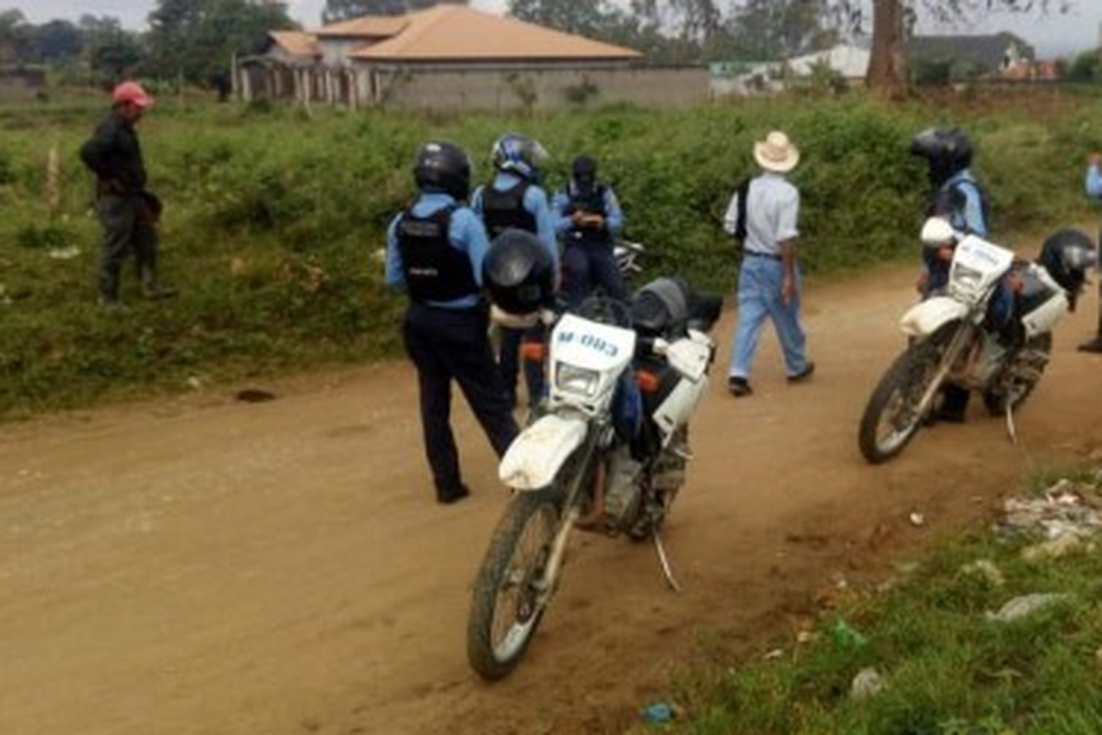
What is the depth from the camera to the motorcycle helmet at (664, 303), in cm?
503.5
